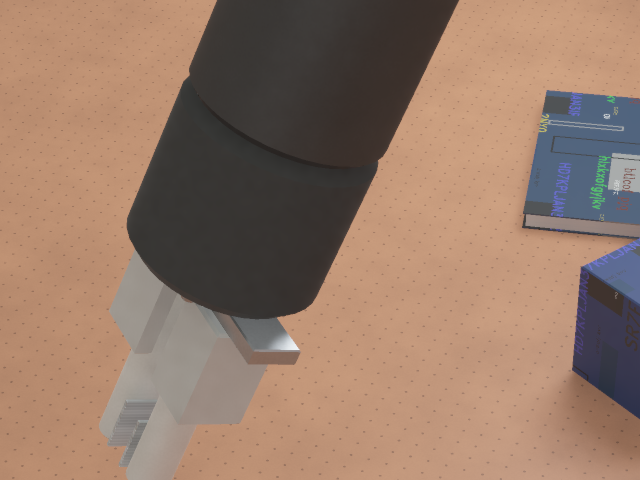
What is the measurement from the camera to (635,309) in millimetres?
991

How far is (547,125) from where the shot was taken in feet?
4.112

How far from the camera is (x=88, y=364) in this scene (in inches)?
42.06

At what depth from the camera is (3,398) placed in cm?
104.4

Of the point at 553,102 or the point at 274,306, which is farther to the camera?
the point at 553,102

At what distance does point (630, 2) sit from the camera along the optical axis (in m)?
1.420

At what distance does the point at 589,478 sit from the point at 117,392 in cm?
40.8

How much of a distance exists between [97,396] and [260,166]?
1.677 feet

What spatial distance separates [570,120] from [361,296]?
0.754ft

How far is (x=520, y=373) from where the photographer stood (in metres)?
1.058

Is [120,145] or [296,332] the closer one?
[296,332]

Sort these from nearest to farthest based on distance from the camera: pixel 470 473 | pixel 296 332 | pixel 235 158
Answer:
pixel 235 158
pixel 470 473
pixel 296 332

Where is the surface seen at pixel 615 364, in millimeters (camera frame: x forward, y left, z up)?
(1023, -161, -68)

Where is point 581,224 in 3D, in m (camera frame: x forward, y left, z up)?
(1.167, -0.162, 0.010)

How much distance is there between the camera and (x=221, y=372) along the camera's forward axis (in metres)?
0.598

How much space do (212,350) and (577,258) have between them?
0.590 m

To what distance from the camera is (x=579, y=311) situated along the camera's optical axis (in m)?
1.033

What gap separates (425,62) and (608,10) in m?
0.879

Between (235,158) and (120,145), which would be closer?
(235,158)

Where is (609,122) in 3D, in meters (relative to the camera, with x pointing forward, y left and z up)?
(1.256, -0.193, 0.078)

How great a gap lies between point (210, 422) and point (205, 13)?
835 mm

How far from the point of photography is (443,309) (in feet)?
3.633

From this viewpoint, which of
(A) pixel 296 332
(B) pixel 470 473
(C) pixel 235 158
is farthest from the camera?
(A) pixel 296 332
